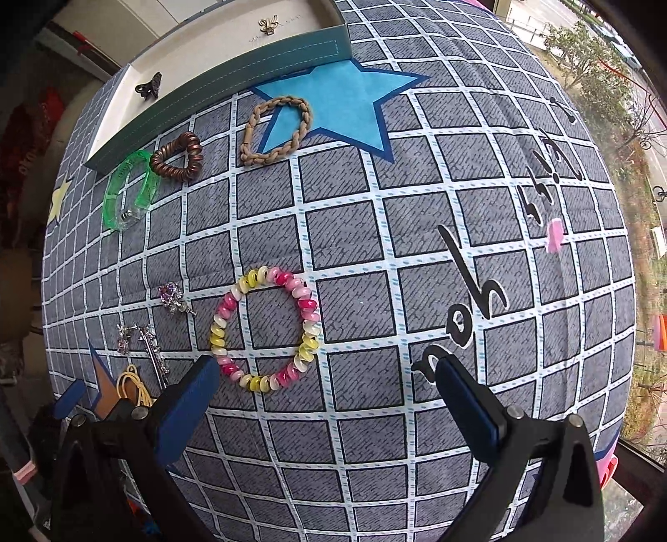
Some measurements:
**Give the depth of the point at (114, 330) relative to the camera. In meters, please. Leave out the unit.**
0.168

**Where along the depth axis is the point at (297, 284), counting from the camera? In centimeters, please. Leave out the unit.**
13.3

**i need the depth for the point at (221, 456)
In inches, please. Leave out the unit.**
5.6

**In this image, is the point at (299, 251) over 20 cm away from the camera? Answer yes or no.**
no

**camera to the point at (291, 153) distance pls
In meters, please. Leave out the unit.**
0.144

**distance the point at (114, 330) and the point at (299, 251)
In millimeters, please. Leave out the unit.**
186

